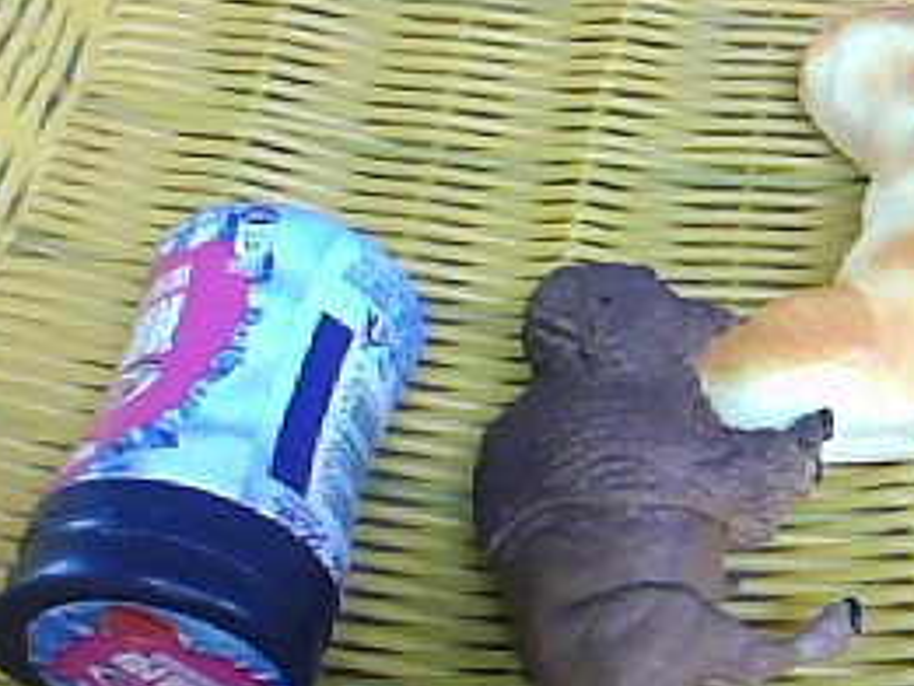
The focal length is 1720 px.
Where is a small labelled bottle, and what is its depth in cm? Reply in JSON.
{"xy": [173, 589], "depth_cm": 24.2}
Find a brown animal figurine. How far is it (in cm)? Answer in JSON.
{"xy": [614, 498], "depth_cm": 28.1}
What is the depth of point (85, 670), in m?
0.261
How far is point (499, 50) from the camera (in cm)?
37.9
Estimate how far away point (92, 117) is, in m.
0.358
